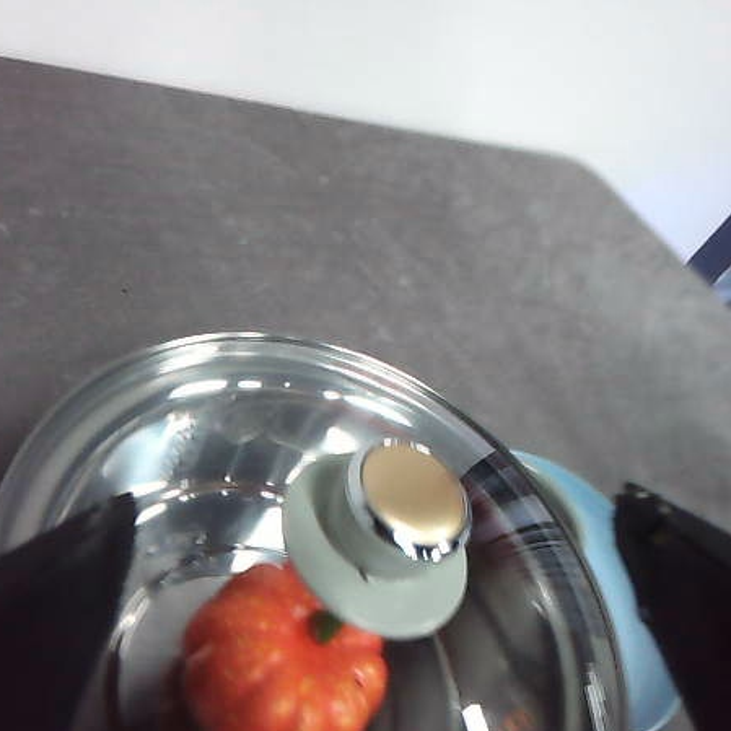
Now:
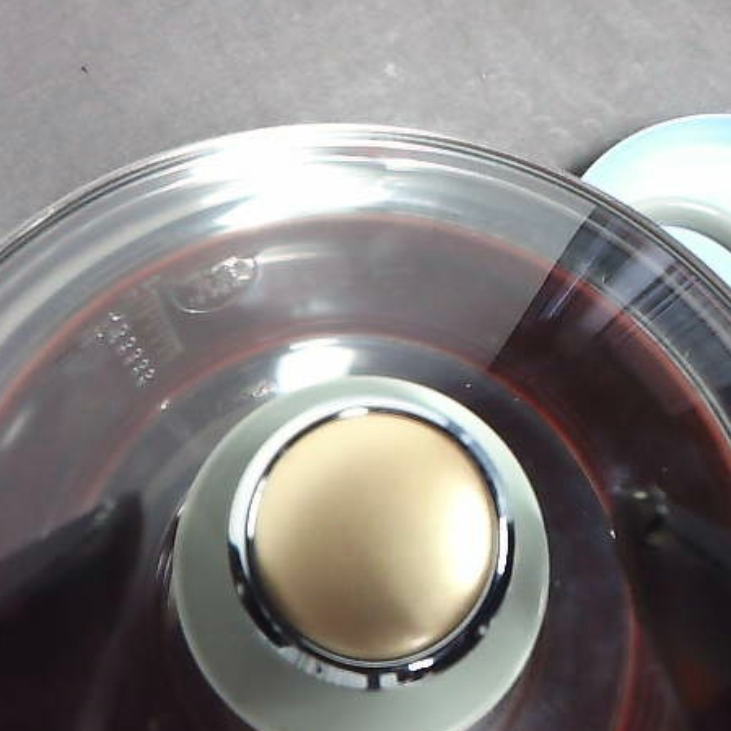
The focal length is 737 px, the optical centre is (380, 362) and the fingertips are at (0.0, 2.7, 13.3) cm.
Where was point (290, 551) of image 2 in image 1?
[379, 488]
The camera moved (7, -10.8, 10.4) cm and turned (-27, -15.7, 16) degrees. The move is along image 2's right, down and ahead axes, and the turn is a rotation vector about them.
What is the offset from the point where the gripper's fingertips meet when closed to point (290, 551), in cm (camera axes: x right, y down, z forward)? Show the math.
In image 1: (379, 488)
Lens distortion: small
With the camera's turn undone = (379, 488) rotated by (27, 15.7, -16) degrees = (577, 97)
Disparity in y = 97 - 551 = -454 px
Pixels from centre = 97 - 362 = -265 px
Depth = (focal length · move down - pixels from centre · move ahead) / disparity = (737 · (-10.8) - (-265) · 10.4) / (-454) = (-7959.6 - (-2756)) / (-454) = -5203.6 / (-454) = 11.5 cm
Right of the camera = (x - centre x) · depth / focal length = (290 - 380) · 11.5 / 737 = -1.4 cm
Down from the camera = (y - centre y) · depth / focal length = (551 - 362) · 11.5 / 737 = 2.9 cm
From the fingertips = (right, down, depth) - fingertips = (-1.4, 2.9, 11.5) - (0.0, 2.7, 13.3) = (-1.4, 0.2, -1.8) cm
Between the fingers? yes
